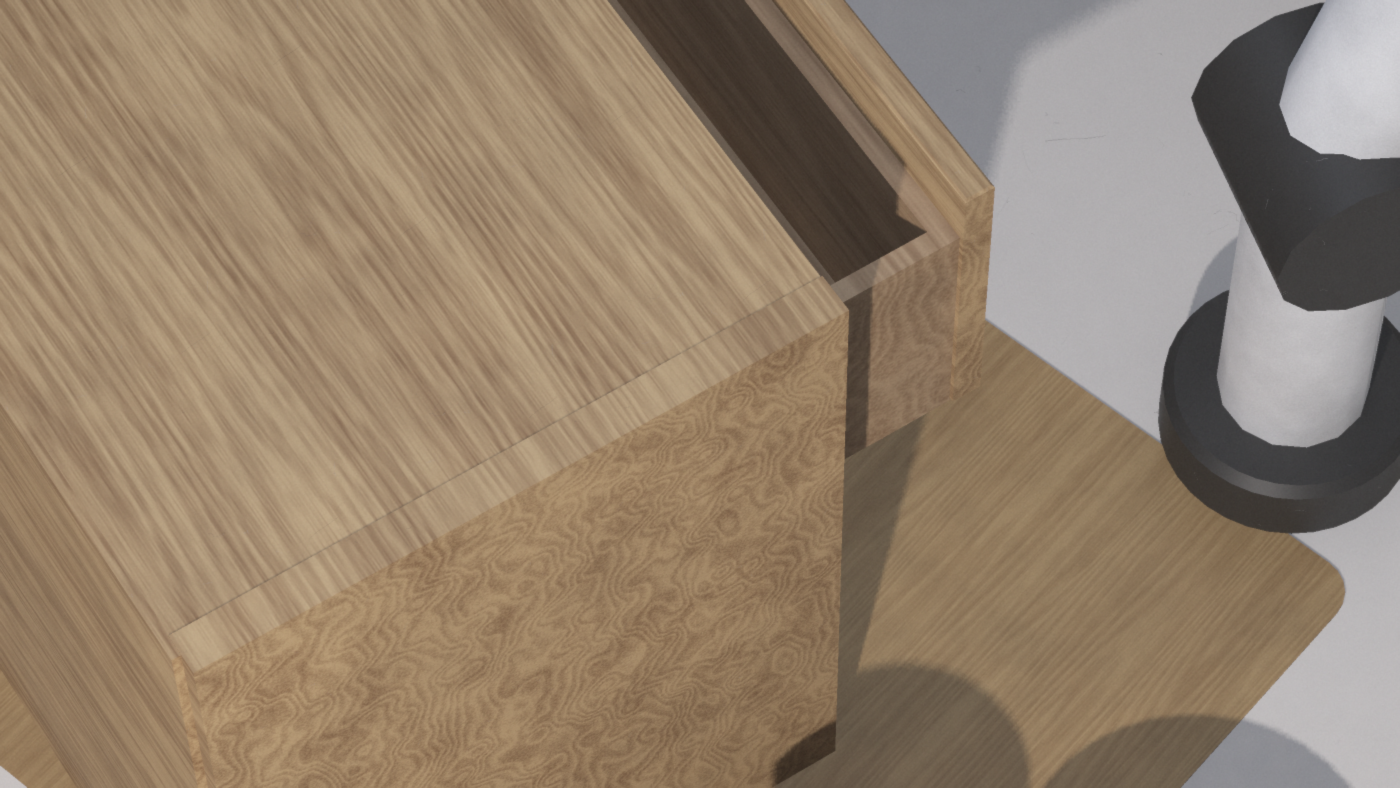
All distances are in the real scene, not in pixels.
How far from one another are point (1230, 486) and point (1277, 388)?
0.170ft

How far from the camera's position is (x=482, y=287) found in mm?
1696

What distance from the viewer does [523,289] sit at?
1696 mm

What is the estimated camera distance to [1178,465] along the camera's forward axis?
201.4 cm

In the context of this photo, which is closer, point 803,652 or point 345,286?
point 345,286

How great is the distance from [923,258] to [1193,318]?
0.975 ft

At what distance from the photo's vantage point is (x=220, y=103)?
1.735 metres

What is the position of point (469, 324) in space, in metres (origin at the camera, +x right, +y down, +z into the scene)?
(-0.076, -0.023, 1.689)

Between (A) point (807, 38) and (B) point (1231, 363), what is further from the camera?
(B) point (1231, 363)

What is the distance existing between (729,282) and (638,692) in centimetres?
19.4

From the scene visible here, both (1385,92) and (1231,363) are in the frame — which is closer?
(1385,92)

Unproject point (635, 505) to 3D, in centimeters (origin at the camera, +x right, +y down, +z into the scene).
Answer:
(-2.2, 3.7, 171.0)

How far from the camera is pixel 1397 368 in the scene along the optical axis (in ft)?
6.593

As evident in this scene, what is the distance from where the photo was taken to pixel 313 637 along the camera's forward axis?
64.98 inches

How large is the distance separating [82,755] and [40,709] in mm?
46

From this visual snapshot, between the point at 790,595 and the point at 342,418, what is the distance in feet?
0.754

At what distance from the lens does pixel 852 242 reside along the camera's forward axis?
1832 millimetres

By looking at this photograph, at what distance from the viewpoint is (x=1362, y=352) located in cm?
194.7

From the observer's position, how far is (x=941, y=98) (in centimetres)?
212.0

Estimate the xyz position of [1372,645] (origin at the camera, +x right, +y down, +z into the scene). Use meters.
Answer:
(0.261, 0.097, 1.987)

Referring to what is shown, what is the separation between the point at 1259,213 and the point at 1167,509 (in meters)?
0.203
